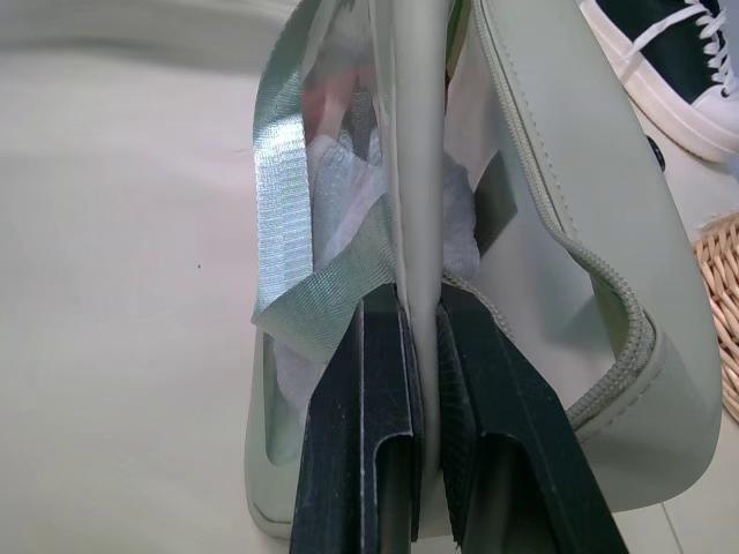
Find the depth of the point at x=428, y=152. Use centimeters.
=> 8.0 centimetres
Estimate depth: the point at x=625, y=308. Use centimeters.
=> 7.8 centimetres
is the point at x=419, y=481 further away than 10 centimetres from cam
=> No
